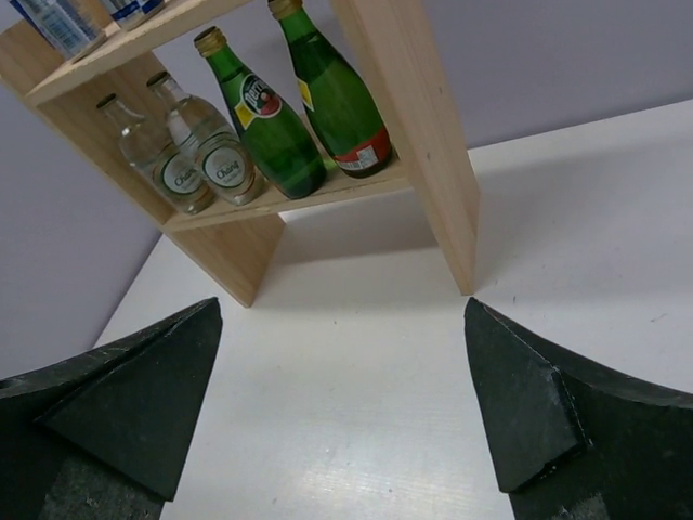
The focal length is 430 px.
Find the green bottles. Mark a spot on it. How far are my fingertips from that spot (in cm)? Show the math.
Where the fingertips would meet: at (340, 310), depth: about 14.9 cm
Green bottles: at (265, 119), depth: about 41.9 cm
Ahead = object depth - fingertip depth = 41.9 - 14.9 = 27.0 cm
Right of the fingertips: about -8.3 cm
Down from the fingertips: about -15.5 cm
Total distance = sqrt(ahead^2 + right^2 + down^2) = sqrt(27.0^2 + (-8.3)^2 + (-15.5)^2) = 32.2 cm
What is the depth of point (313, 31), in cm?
37.5
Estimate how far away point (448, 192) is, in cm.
49.8
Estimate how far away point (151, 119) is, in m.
0.512
